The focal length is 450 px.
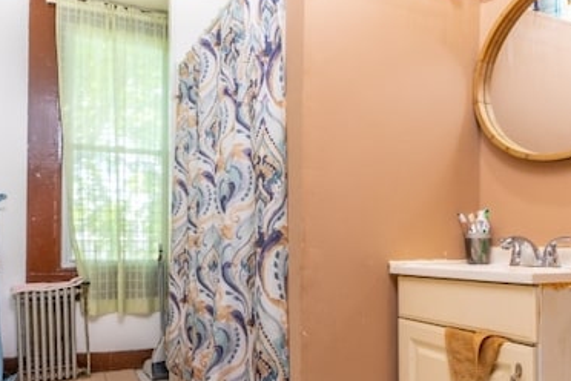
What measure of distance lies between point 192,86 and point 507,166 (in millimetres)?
1596

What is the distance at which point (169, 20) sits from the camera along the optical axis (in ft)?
9.91

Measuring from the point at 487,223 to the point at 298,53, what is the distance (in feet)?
2.82

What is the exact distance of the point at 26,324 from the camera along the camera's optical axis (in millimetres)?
2582

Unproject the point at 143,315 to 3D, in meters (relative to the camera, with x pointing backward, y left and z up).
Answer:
(-3.02, 1.00, -0.88)

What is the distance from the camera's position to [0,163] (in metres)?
2.76

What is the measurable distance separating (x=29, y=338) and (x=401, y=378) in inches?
90.2

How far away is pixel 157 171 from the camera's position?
3.06m

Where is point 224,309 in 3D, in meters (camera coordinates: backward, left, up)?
(-1.76, 0.25, -0.48)

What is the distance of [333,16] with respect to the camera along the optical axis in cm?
149

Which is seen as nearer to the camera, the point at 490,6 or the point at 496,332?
the point at 496,332

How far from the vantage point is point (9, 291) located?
2.69 metres

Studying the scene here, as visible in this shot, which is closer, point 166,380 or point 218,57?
point 218,57

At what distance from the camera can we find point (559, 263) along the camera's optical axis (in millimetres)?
1470

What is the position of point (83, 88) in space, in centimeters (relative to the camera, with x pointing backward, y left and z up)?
(-292, 133, 66)

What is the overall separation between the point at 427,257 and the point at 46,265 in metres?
2.39

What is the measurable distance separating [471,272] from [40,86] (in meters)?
2.82

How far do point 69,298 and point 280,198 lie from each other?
1.97 m

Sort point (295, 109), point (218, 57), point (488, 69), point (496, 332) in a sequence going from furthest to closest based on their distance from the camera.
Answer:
point (218, 57), point (488, 69), point (295, 109), point (496, 332)

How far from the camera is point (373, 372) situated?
1464mm

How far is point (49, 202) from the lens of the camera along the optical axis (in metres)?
2.85

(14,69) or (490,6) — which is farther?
(14,69)

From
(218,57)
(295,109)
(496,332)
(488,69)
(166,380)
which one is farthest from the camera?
(166,380)
